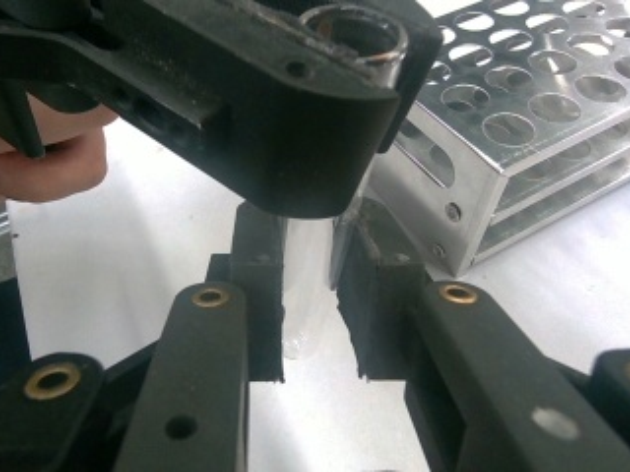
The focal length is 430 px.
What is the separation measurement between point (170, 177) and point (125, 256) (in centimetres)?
6.2

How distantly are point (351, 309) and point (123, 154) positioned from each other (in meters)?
0.245

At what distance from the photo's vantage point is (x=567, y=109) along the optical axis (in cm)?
17.8

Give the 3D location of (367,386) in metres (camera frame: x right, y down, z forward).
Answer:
(0.022, 0.064, 0.185)

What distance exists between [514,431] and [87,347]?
20.1 centimetres

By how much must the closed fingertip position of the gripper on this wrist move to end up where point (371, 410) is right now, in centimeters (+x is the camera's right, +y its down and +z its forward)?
(2.4, 6.4, 6.6)

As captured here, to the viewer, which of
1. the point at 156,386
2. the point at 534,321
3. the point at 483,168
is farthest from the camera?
the point at 534,321

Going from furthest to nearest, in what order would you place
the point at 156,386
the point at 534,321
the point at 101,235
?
the point at 101,235 → the point at 534,321 → the point at 156,386

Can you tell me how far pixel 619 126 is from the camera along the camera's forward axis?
0.211m

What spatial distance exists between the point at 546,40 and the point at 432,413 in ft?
0.649

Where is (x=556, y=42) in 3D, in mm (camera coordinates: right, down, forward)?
(110, -89, 206)

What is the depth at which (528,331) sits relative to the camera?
0.651ft

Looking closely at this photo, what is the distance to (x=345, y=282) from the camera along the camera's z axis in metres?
0.097

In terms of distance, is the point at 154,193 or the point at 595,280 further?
the point at 154,193

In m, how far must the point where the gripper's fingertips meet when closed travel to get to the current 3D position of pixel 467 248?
0.110

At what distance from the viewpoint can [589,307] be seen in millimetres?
205

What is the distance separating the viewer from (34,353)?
19.7 centimetres

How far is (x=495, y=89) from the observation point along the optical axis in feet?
0.613

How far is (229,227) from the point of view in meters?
0.240

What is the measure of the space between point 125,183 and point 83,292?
0.261 ft

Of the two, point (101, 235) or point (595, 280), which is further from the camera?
point (101, 235)

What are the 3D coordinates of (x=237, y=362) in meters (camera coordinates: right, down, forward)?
(-0.011, 0.018, 0.059)

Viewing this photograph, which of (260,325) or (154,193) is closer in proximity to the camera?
(260,325)

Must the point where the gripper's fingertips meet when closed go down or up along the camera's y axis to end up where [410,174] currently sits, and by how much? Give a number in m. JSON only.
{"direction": "up", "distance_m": 0.039}

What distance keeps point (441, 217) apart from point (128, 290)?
0.161m

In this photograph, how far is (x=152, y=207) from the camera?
0.825ft

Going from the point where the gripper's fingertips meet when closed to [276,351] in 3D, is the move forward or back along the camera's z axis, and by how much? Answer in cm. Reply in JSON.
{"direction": "back", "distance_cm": 2.9}
